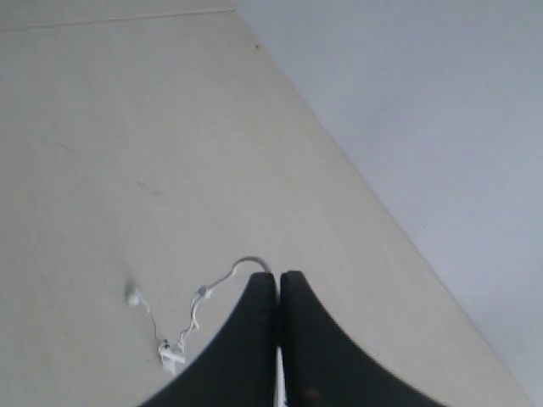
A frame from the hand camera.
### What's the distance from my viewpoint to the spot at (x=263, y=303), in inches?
3.8in

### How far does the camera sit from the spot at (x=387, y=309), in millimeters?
604mm

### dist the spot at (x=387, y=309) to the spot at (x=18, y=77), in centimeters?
65.5cm

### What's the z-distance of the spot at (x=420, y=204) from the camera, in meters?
0.640m

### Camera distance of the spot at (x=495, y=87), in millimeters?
491mm

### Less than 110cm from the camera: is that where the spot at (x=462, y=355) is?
yes

